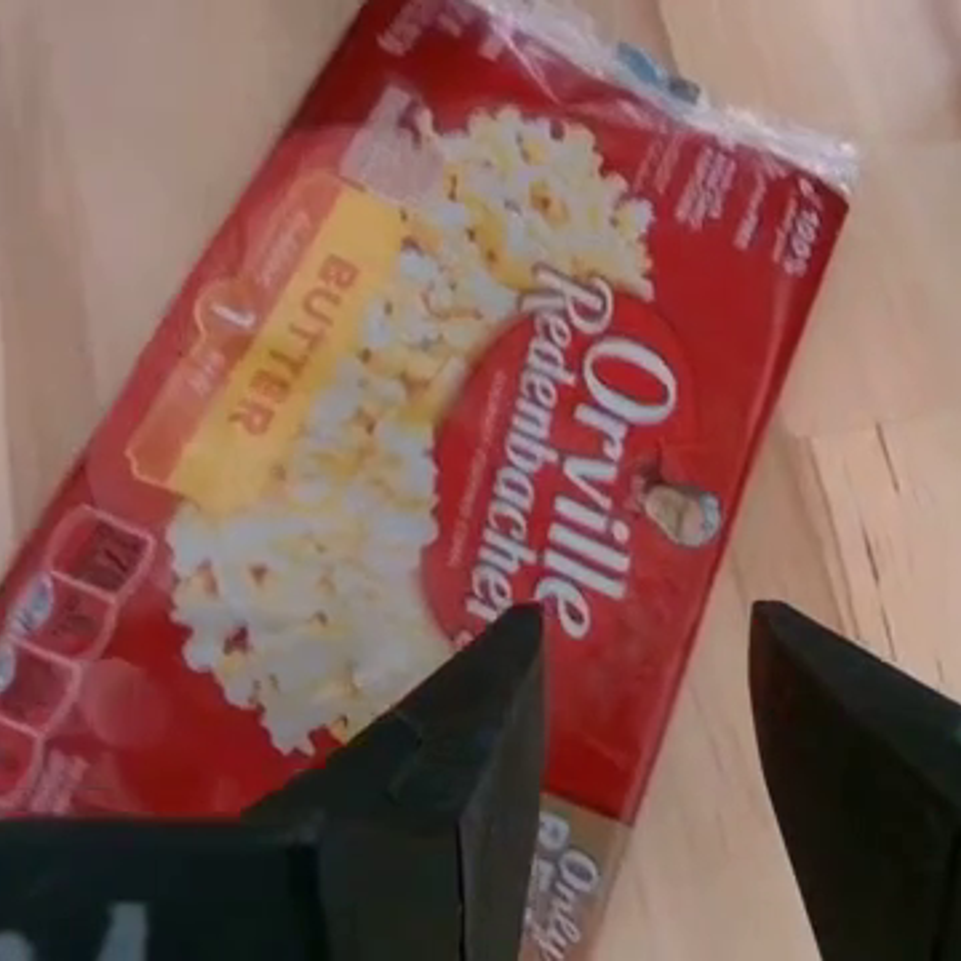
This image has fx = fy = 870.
(1) Before grasping the popcorn bag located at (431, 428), what lateral and vertical alignment move is needed?
Solution: left 3.4 cm and up 1.5 cm
(2) How far in the gripper's pointing direction does the popcorn bag lie beyond the fingertips?
Solution: 3.9 cm
